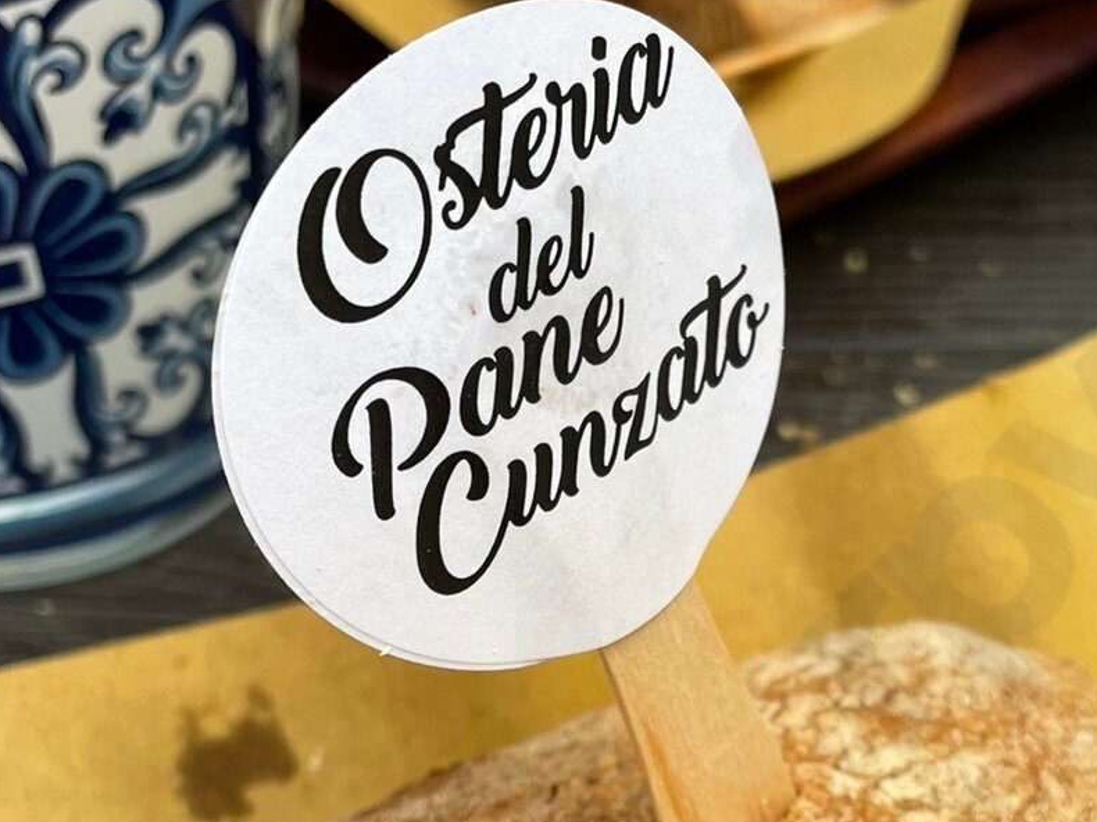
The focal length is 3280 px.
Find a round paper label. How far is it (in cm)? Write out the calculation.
Location: (504, 336)
Opposite edges: (396, 656), (618, 7)
Size in pixels = √((618 − 396)² + (656 − 7)²) = 686 px
Actual size ≈ 5.4 cm
Depth = focal length × actual size ÷ size in pixels = 3280 × 5.4 ÷ 686 = 25.8 cm
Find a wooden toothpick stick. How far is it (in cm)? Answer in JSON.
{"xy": [697, 735], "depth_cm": 27.7}
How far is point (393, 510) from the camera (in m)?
0.258
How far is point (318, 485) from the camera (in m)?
0.253
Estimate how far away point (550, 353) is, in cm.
26.2
